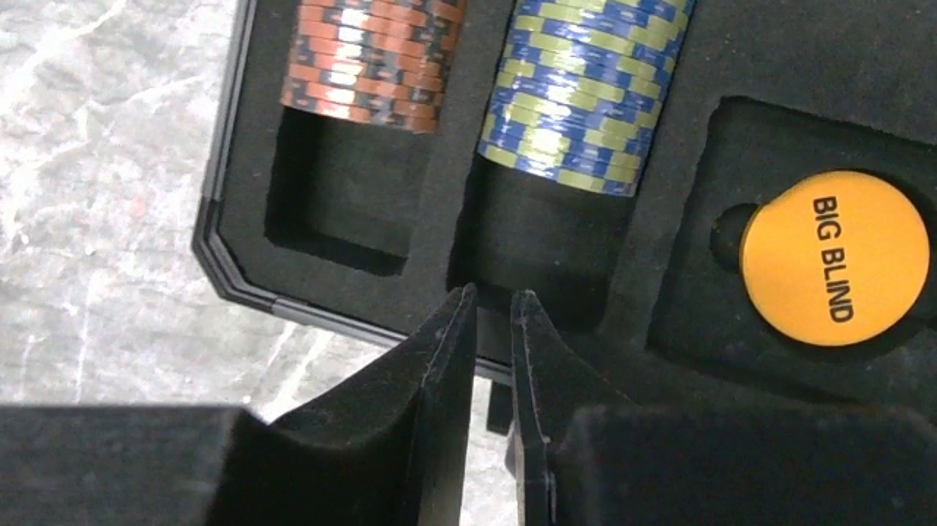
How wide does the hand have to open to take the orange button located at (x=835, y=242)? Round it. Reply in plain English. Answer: I'd say 0.05 m.
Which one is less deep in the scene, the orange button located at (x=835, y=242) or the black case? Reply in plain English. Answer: The nearer one is the black case.
